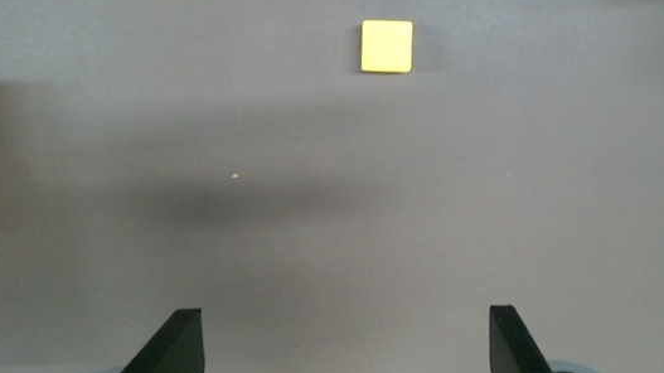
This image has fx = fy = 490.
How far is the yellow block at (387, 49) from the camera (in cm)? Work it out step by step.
True size ≈ 5.1 cm
Endpoints: (387, 20), (387, 72)
Apparent size = 72 - 20 = 52 px
Distance = focal length × true size / apparent size = 490 × 5.1 / 52 = 48.1 cm
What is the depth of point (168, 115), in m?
0.544
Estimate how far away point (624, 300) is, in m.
0.572
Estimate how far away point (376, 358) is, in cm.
59.2
